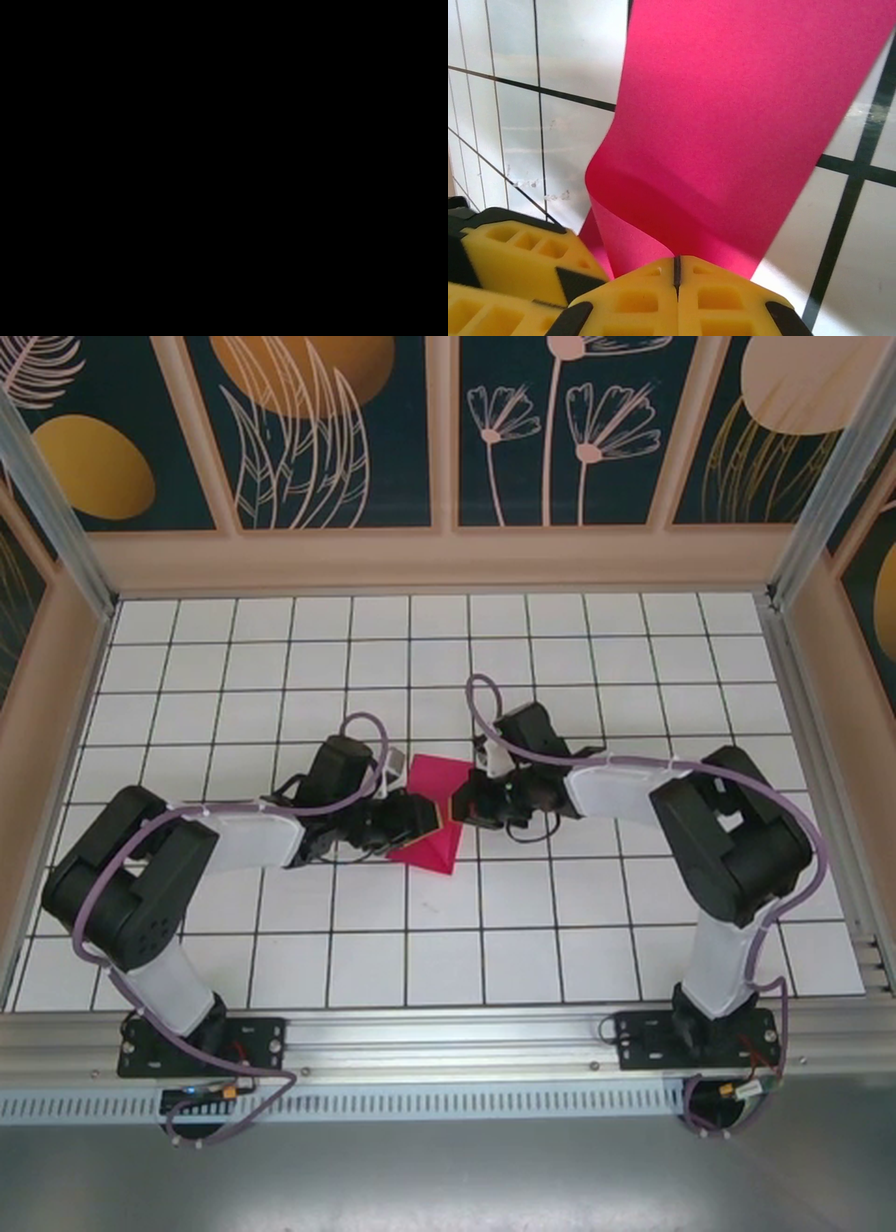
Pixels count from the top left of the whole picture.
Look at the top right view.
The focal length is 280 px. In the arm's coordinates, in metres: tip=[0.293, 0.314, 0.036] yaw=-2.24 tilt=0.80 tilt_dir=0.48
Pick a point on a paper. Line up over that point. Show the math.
Paper: at (728, 126)
Going straight down, the gripper lands at: (718, 249)
Error right in the picture: about 0.005 m
Error up in the picture: about 0.047 m
Picture right, in the arm's axes = (cos(yaw), sin(yaw)) = (cos(-2.24), sin(-2.24)) = (-0.620, -0.784)
Picture up, in the arm's axes = (-sin(yaw), cos(yaw)) = (0.784, -0.620)
Move = error right * picture right + error up * picture up = 0.005 * (-0.620, -0.784) + 0.047 * (0.784, -0.620) = (0.034, -0.033) m
Goal = tip + move = (0.293, 0.314) + (0.034, -0.033) = (0.327, 0.281) m
Distance to move = sqrt(0.034^2 + (-0.033)^2) = 0.047 m
Already lined up (within 0.02 m)? 0.047 >= 0.02, so no
